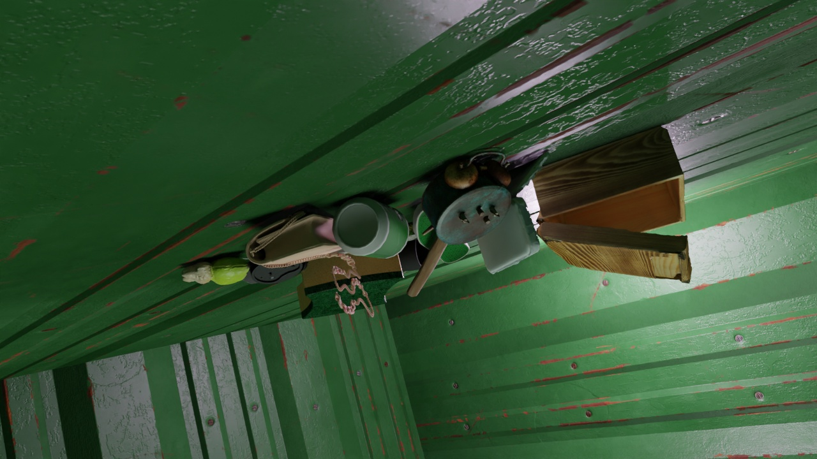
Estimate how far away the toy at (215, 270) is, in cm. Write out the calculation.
Edges: (182, 279), (249, 267)
Real span ≈ 12.2 cm
Apparent span = √((249 - 182)² + (279 - 267)²) = 68 px
Focal length ≈ 590 px
Distance = focal length × real span / apparent span = 590 × 12.2 / 68 = 105.9 cm
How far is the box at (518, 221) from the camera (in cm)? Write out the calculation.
Edges: (547, 152), (491, 273)
Real span ≈ 22.0 cm
Apparent span = √((547 - 491)² + (273 - 152)²) = 133 px
Distance = focal length × real span / apparent span = 590 × 22.0 / 133 = 97.6 cm
